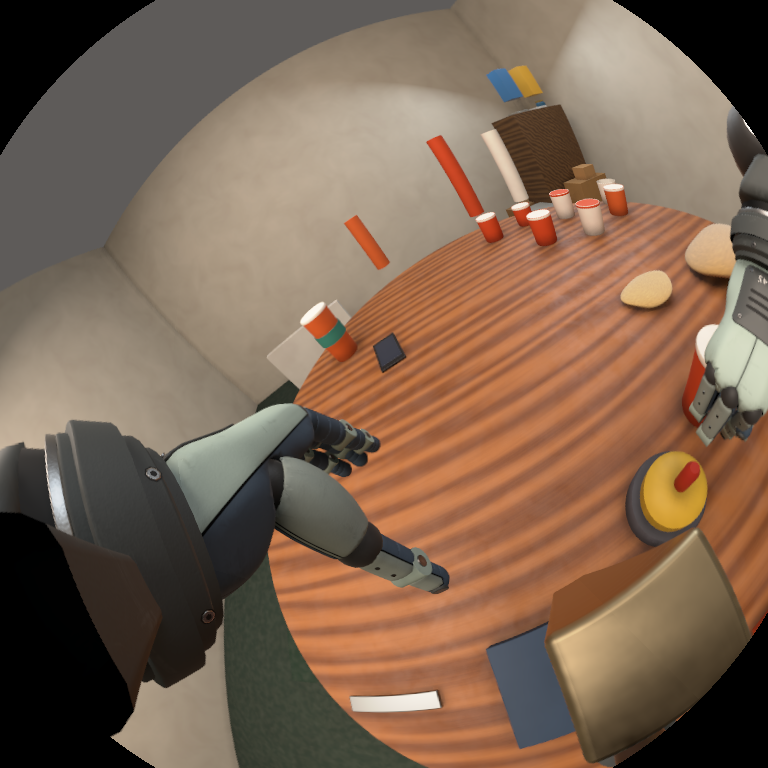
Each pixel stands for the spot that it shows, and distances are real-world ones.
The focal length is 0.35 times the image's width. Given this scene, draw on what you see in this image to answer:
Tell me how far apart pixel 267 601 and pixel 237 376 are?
256.1 cm

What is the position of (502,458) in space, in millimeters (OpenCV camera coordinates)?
(177, 112, 366)

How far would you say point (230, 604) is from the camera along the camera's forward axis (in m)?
1.270

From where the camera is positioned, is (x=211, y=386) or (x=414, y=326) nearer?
(x=414, y=326)

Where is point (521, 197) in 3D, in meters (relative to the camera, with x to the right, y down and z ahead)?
(0.693, -0.941, 1.005)

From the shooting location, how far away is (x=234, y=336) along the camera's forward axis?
8.876 feet

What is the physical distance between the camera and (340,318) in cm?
226.9

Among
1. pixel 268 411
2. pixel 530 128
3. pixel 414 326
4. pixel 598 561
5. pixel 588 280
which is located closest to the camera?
pixel 268 411

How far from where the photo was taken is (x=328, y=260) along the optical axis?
247.7 cm

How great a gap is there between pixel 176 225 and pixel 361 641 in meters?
3.307

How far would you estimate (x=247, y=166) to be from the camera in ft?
5.679

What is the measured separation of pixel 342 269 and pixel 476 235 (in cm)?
184.8

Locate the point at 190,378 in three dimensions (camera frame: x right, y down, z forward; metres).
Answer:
(-2.088, -0.059, 2.387)

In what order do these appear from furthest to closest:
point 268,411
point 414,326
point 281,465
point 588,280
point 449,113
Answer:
point 449,113 → point 414,326 → point 588,280 → point 268,411 → point 281,465

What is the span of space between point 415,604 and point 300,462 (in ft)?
1.151

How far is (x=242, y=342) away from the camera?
2.768m

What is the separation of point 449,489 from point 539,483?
13.7 cm

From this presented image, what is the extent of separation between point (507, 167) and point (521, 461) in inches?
53.21

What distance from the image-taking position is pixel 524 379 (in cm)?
43.2

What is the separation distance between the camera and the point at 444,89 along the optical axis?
1.506 metres

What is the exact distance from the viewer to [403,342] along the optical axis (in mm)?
736

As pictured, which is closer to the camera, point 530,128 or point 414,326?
point 414,326

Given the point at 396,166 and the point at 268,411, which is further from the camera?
the point at 396,166
